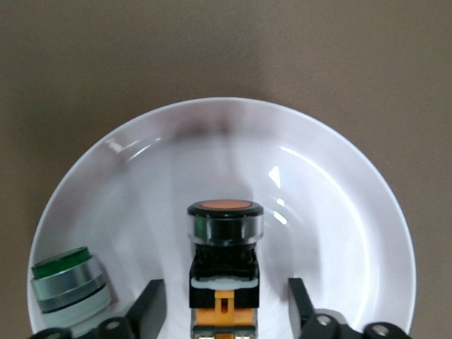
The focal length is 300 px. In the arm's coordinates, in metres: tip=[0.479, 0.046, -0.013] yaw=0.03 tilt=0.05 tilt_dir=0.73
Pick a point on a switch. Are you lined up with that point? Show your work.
Switch: at (224, 283)
Where the gripper would land: (225, 290)
Gap right in the picture ≈ 0.002 m
Gap up in the picture ≈ 0.023 m
Picture right, in the arm's axes = (cos(yaw), sin(yaw)) = (cos(0.03), sin(0.03)) = (1.000, 0.030)
Picture up, in the arm's axes = (-sin(yaw), cos(yaw)) = (-0.030, 1.000)
Move = gap right × picture right + gap up × picture up = 0.002 × (1.000, 0.030) + 0.023 × (-0.030, 1.000) = (0.001, 0.023) m
Target = tip + move = (0.479, 0.046) + (0.001, 0.023) = (0.480, 0.069) m
Length of the move = √(0.001² + 0.023²) = 0.023 m
Lined up (within 0.02 m)? 0.023 ≥ 0.02, so no
